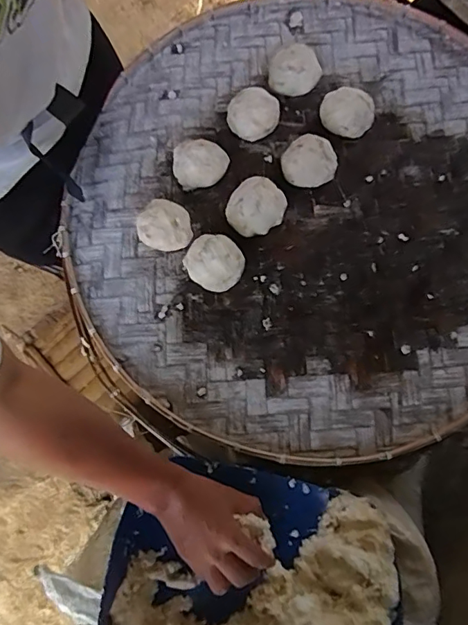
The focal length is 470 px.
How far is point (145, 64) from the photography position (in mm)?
756

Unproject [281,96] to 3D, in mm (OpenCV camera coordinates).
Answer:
(73, -331, 723)

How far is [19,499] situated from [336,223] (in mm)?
1074

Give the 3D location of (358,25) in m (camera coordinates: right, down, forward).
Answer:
(0.201, -0.461, 0.759)

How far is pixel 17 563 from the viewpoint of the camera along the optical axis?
3.930 feet

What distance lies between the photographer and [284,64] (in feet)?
2.293

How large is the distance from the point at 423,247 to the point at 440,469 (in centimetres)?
40.8

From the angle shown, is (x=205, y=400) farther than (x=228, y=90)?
No

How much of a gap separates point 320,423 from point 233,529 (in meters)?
0.174

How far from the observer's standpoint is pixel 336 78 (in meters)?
0.745

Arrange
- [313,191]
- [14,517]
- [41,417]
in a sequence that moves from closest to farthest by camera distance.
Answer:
[41,417] → [313,191] → [14,517]

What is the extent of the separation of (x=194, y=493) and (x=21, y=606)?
0.970m

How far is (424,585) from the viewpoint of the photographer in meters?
0.571

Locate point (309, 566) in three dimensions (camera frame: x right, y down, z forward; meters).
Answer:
(0.092, 0.311, 0.578)

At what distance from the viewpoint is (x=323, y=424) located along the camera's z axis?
0.617 metres

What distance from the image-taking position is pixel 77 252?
26.84 inches

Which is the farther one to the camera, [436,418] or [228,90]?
[228,90]

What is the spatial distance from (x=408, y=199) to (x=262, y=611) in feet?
1.922

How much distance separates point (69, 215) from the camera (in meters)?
0.696

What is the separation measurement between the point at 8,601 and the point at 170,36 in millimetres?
1334

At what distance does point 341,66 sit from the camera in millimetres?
747

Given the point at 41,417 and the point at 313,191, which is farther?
the point at 313,191

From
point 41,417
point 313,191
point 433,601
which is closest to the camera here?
point 41,417
